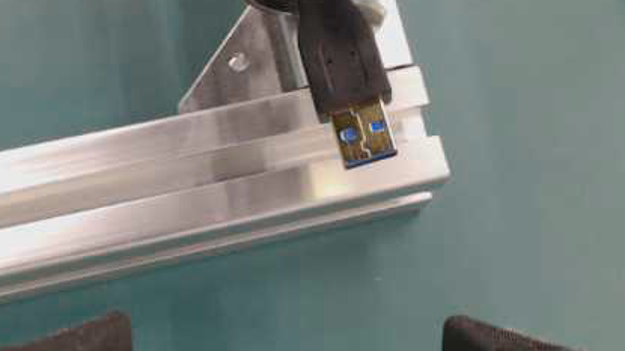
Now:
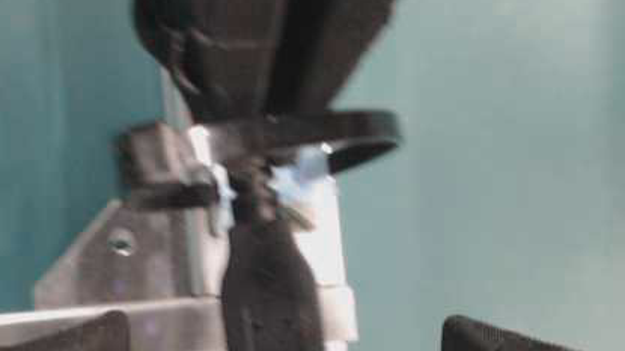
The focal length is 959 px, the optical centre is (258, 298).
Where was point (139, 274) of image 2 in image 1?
[253, 83]
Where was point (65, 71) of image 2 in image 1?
out of view
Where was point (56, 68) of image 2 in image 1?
out of view
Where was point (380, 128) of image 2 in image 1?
out of view
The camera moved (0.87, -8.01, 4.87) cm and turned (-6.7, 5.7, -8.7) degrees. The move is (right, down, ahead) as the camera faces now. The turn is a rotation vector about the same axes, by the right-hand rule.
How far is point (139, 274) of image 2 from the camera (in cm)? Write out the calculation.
Same point in image 1: (253, 83)
Lens distortion: small
Corrected for the turn = (253, 83) rotated by (6.7, -5.7, 8.7) degrees = (198, -45)
Disparity in y = -45 - 274 = -319 px
Pixels from centre = -45 - 298 = -343 px
Depth = (focal length · move down - pixels from centre · move ahead) / disparity = (959 · (-8.01) - (-343) · 4.87) / (-319) = (-7681.59 - (-1670.41)) / (-319) = -6011.18 / (-319) = 18.8 cm
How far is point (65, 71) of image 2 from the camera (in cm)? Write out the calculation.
Same point in image 1: out of view, so can't triangulate
Estimated depth ≈ 20.9 cm
